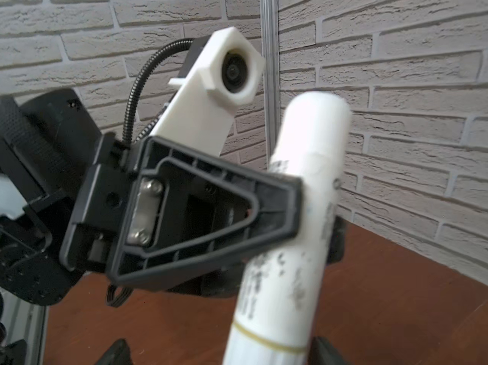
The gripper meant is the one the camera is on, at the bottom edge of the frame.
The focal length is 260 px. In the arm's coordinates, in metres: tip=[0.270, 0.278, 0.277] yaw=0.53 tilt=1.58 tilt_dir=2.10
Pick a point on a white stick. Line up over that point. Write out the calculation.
White stick: at (287, 260)
Spot straight below the gripper: below the picture
Error right in the picture ~ 0.026 m
Error up in the picture ~ -0.003 m
Picture right, in the arm's axes = (cos(yaw), sin(yaw)) = (cos(0.53), sin(0.53)) = (0.863, 0.506)
Picture up, in the arm's axes = (-sin(yaw), cos(yaw)) = (-0.506, 0.863)
Move = error right * picture right + error up * picture up = 0.026 * (0.863, 0.506) + (-0.003) * (-0.506, 0.863) = (0.024, 0.011) m
Target = tip + move = (0.270, 0.278) + (0.024, 0.011) = (0.294, 0.289) m
Length of the move = sqrt(0.024**2 + 0.011**2) = 0.026 m
Lined up before the move (within 0.02 m)? 0.026 >= 0.02, so no
